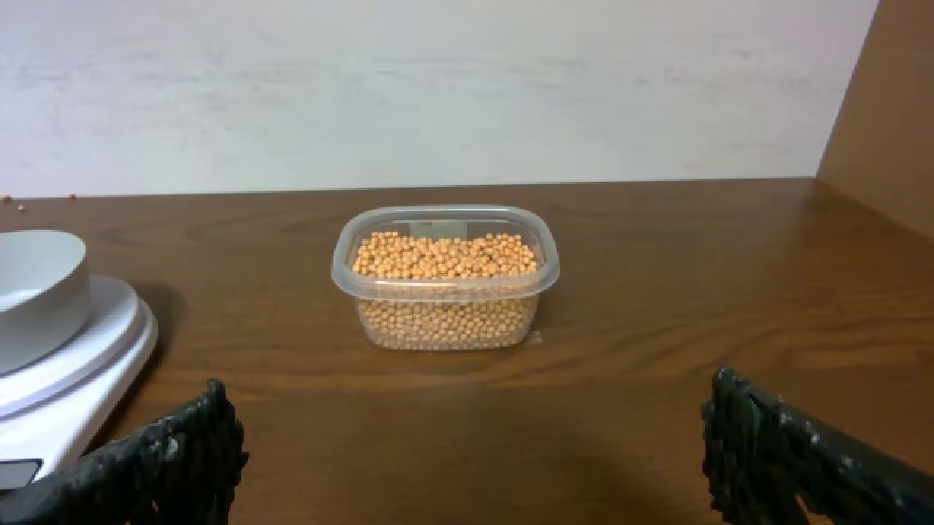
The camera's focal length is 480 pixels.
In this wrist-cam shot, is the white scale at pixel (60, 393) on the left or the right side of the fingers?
I'd say left.
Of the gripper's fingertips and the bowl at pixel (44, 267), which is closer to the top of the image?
The bowl at pixel (44, 267) is nearer the top of the image than the gripper's fingertips.
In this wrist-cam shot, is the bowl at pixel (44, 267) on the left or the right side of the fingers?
I'd say left.
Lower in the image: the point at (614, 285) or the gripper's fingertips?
The gripper's fingertips are lower in the image.
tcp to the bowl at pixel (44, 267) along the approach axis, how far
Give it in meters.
About 0.22 meters, forward only.
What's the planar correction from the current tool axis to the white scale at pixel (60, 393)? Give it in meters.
Move the gripper 0.24 meters left and 0.12 meters down.
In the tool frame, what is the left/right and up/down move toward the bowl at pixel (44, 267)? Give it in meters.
In the gripper's own frame, pointing the fingers straight at the bowl at pixel (44, 267) calls for a shift of 0.30 meters left and 0.07 meters down.
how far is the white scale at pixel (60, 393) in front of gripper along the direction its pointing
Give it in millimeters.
Roughly 151 millimeters.
